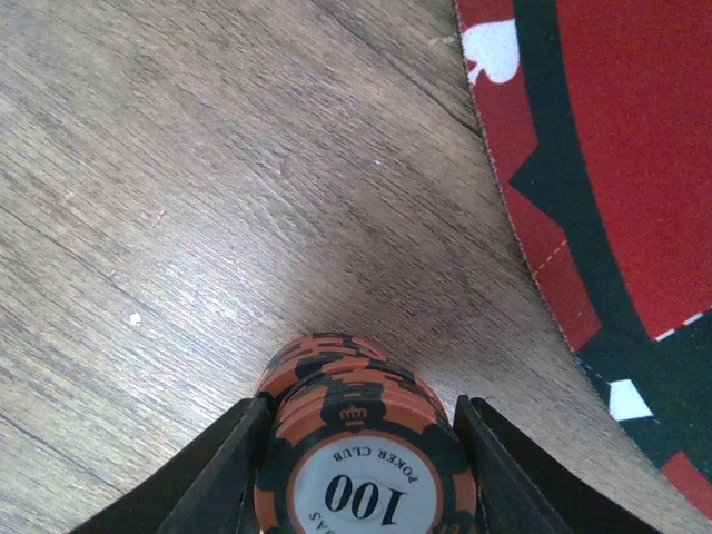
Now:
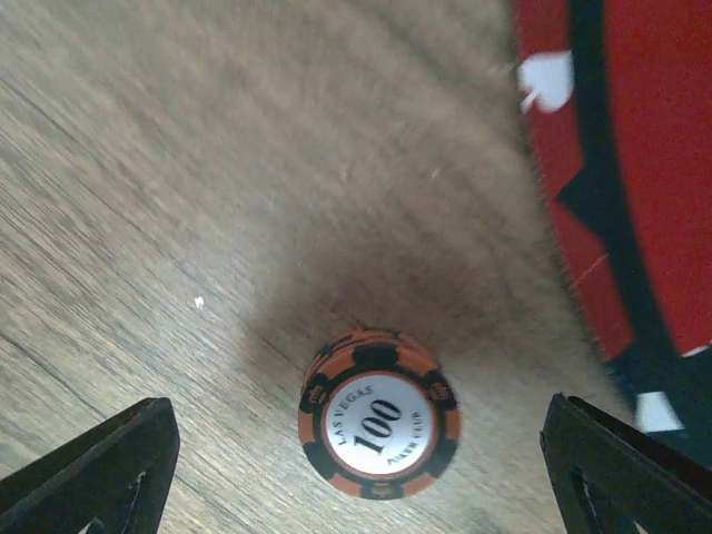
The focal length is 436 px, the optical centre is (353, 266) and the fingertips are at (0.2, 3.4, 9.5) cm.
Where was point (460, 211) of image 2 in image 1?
[407, 202]
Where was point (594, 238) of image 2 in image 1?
[553, 224]
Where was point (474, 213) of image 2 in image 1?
[423, 202]
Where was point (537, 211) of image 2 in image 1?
[491, 197]
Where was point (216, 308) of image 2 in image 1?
[154, 324]
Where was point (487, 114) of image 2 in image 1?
[429, 92]
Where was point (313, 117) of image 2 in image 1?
[238, 108]
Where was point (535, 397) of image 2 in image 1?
[502, 392]
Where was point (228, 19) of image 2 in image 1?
[130, 1]
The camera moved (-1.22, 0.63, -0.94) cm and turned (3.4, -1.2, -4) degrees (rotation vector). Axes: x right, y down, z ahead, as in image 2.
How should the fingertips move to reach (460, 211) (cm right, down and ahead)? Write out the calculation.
Match in image 1: (407, 202)
Lens distortion: small
Corrected for the turn = (407, 202) rotated by (-3.4, 1.2, 4) degrees = (419, 232)
Disparity in x = 419 - 460 = -41 px
Pixels from centre = 419 - 353 = 66 px
Depth = (focal length * move right - pixels from centre * move ahead) / disparity = (436 * (-1.22) - 66 * (-0.94)) / (-41) = (-531.92 - (-62.04)) / (-41) = -469.88 / (-41) = 11.5 cm
Right of the camera = (x - centre x) * depth / focal length = (460 - 353) * 11.5 / 436 = 2.8 cm
Down from the camera = (y - centre y) * depth / focal length = (211 - 266) * 11.5 / 436 = -1.5 cm
Offset = (right, down, depth) - fingertips = (2.8, -1.5, 11.5) - (0.2, 3.4, 9.5) = (2.6, -4.9, 2.0) cm
Between the fingers? no
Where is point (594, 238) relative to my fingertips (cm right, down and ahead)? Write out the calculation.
Match in image 1: (553, 224)
Lens distortion: small
Corrected for the turn = (553, 224) rotated by (-3.4, 1.2, 4) degrees = (565, 264)
Disparity in x = 565 - 594 = -29 px
Pixels from centre = 565 - 353 = 212 px
Depth = (focal length * move right - pixels from centre * move ahead) / disparity = (436 * (-1.22) - 212 * (-0.94)) / (-29) = (-531.92 - (-199.28)) / (-29) = -332.64 / (-29) = 11.5 cm
Right of the camera = (x - centre x) * depth / focal length = (594 - 353) * 11.5 / 436 = 6.4 cm
Down from the camera = (y - centre y) * depth / focal length = (238 - 266) * 11.5 / 436 = -0.7 cm
Offset = (right, down, depth) - fingertips = (6.4, -0.7, 11.5) - (0.2, 3.4, 9.5) = (6.2, -4.1, 2.0) cm
Between the fingers? no
